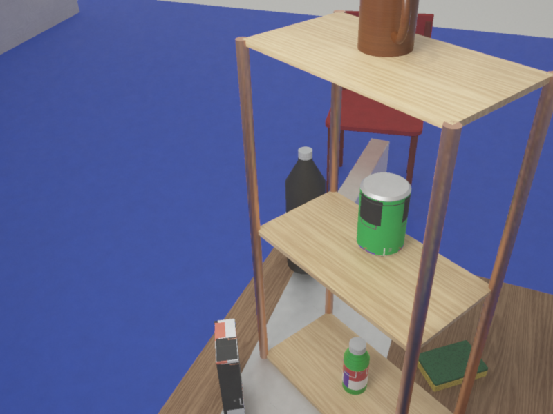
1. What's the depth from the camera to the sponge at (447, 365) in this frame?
around 101.6 centimeters
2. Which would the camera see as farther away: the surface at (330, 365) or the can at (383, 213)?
the surface at (330, 365)
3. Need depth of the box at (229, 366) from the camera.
around 85.6 centimeters
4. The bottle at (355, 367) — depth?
around 94.3 centimeters
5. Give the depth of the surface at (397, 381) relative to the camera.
around 100.9 centimeters
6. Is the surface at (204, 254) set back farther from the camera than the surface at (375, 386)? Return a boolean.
true
